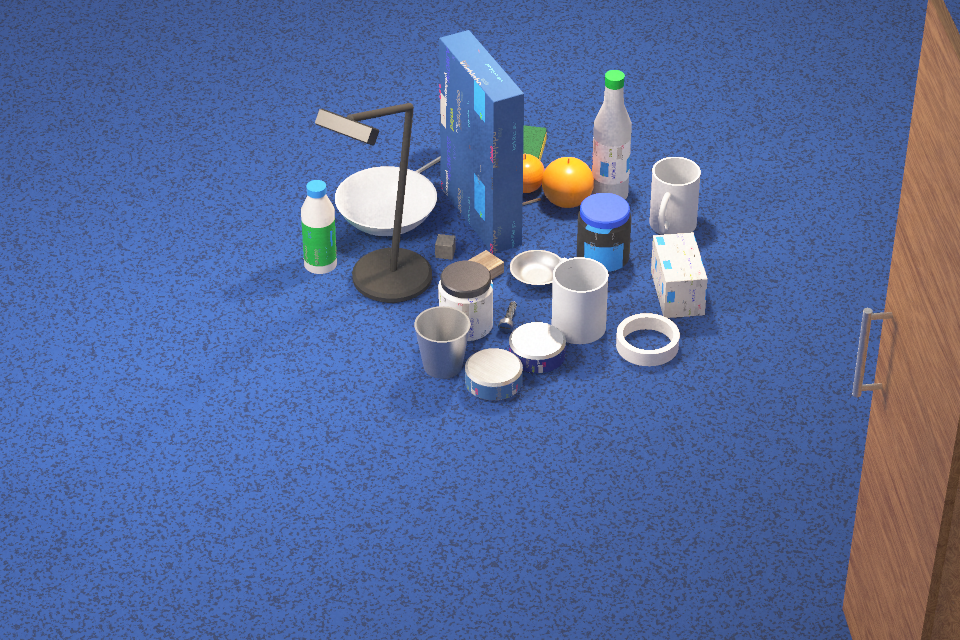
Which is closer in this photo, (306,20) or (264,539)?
(264,539)

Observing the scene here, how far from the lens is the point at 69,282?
3.783 metres

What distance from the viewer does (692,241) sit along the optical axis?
12.286ft

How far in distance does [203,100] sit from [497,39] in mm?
536

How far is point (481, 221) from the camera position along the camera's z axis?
384.0cm

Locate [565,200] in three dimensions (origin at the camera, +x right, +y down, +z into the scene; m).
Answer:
(0.136, -0.191, 3.887)

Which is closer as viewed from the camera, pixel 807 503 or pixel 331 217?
pixel 807 503

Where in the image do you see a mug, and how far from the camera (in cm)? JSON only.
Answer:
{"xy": [674, 196], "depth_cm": 381.7}

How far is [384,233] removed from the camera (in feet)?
12.559

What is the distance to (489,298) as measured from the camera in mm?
3641

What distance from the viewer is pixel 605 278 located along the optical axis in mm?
3650

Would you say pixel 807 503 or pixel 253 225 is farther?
pixel 253 225

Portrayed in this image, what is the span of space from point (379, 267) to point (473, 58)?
1.162 ft

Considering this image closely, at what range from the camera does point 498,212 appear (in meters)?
3.788

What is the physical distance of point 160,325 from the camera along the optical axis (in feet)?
12.154

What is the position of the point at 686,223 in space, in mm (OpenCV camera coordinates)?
(327, -153, 3857)

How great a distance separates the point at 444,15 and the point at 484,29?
8.4 centimetres

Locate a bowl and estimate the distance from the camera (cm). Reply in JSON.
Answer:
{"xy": [534, 267], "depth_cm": 380.5}

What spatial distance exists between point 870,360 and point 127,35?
4.880ft
